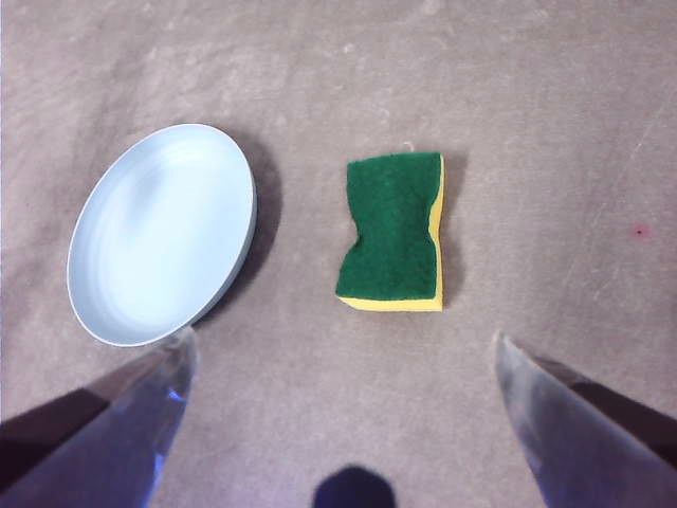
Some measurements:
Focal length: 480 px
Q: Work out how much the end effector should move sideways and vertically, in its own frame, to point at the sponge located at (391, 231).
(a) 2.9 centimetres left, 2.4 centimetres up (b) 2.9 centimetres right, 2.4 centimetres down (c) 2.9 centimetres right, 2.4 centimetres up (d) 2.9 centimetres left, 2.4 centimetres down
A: b
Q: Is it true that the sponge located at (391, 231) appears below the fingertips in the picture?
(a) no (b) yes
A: a
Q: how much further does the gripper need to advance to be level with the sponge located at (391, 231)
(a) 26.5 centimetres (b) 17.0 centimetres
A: b
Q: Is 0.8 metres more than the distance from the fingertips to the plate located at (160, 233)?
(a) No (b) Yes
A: b
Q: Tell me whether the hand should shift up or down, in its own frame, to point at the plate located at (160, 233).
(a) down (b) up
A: a
